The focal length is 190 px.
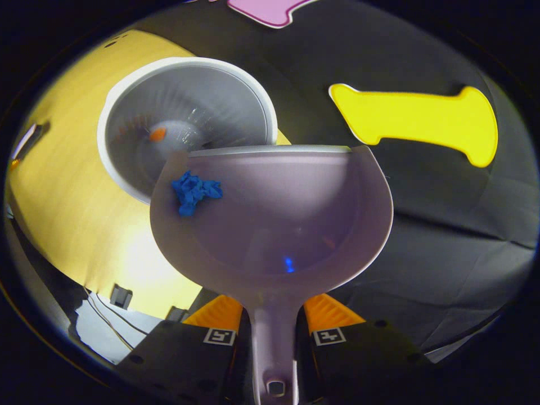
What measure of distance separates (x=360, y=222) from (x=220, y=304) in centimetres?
14.4

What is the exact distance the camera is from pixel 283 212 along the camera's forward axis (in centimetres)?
17.8

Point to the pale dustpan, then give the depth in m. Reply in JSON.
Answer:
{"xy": [277, 225], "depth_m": 0.175}

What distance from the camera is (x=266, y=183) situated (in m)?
0.179

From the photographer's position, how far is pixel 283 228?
174mm

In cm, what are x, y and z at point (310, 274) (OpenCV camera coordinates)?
(3.5, 7.0, 13.9)

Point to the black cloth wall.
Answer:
[418, 236]

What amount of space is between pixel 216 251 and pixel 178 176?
9.7cm

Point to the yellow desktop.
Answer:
[64,191]

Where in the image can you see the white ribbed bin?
(120, 112)

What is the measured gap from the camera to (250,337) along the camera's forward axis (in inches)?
2.79

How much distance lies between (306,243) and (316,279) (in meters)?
0.043

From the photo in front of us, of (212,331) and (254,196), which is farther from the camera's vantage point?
(254,196)

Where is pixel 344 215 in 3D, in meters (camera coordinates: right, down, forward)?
(0.074, 0.015, 0.167)

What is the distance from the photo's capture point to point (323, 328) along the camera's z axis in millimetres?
72

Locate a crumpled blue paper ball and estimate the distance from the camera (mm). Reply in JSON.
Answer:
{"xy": [193, 190], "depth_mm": 160}

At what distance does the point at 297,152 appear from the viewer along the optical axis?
0.573 feet

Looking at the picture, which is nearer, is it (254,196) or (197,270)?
(197,270)

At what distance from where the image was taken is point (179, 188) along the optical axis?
0.521 feet

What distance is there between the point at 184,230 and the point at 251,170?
0.096 m

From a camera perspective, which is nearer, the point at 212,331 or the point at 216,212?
the point at 212,331

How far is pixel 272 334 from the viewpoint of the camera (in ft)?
0.254

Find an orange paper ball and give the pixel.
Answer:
(157, 134)
